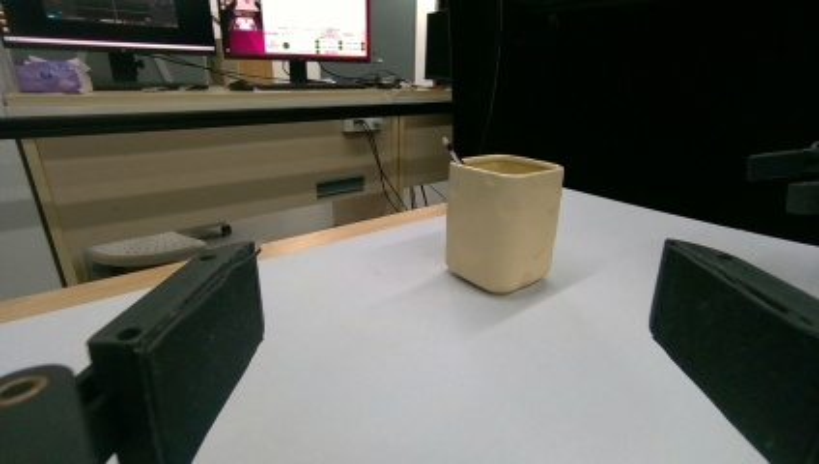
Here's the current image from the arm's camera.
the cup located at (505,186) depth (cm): 33.4
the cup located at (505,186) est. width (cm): 9.6
